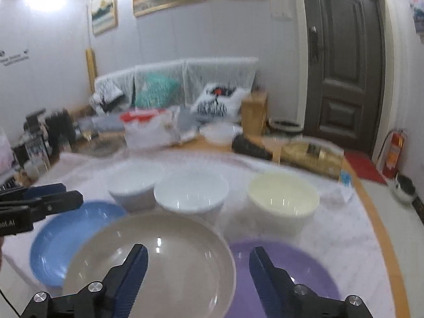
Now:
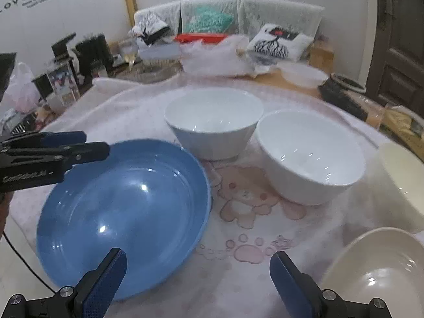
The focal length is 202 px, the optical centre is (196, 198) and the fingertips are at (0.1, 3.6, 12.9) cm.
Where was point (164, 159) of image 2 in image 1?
[108, 215]
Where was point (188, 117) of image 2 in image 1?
[122, 186]
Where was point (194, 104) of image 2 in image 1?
[126, 176]
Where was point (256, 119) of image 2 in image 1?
[159, 182]
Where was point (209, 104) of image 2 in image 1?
[136, 175]
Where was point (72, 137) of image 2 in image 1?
[50, 190]
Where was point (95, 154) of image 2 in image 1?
[67, 204]
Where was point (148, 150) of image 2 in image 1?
[98, 209]
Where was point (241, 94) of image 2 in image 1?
[154, 165]
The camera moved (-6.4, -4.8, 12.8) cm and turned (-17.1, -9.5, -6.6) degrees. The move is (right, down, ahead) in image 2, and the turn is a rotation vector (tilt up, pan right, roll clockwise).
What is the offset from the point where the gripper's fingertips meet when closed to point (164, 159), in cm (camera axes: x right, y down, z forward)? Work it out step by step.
In image 1: (108, 215)
Lens distortion: too large to triangulate
Depth by eye ≈ 23.5 cm
Right of the camera = (x - centre x) × depth / focal length = (164 - 196) × 23.5 / 202 = -3.7 cm
Down from the camera = (y - centre y) × depth / focal length = (159 - 198) × 23.5 / 202 = -4.5 cm
Offset = (right, down, depth) - fingertips = (-3.7, -4.5, 23.5) - (0.1, 3.6, 12.9) = (-3.8, -8.1, 10.6) cm
Would closing now pinch that exact spot? no
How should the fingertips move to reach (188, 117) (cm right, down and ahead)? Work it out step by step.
In image 1: (122, 186)
Lens distortion: too large to triangulate
Depth by eye ≈ 25.6 cm
Right of the camera ≈ -1.0 cm
Down from the camera ≈ -10.8 cm
Offset = (right, down, depth) - fingertips = (-1.0, -10.8, 25.6) - (0.1, 3.6, 12.9) = (-1.1, -14.4, 12.7) cm
Would closing now pinch that exact spot? no
